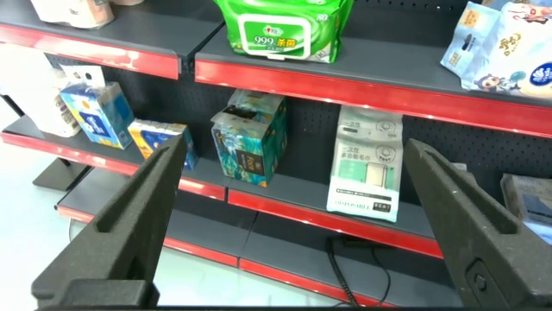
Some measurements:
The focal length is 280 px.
Which one is closer up, the green wipes pack @ (280, 31) or the spot at (348, 137)? That would be the green wipes pack @ (280, 31).
Would the spot at (362, 51) be more than 900 millimetres from the camera in this shot? Answer yes or no. No
Compute the depth of the spot at (440, 23) in camera coordinates. Measure in mm. The camera is 565 millimetres from the spot at (440, 23).
Is it the spot at (530, 81) or the spot at (254, 219) that's closer to the camera? It looks like the spot at (530, 81) is nearer.
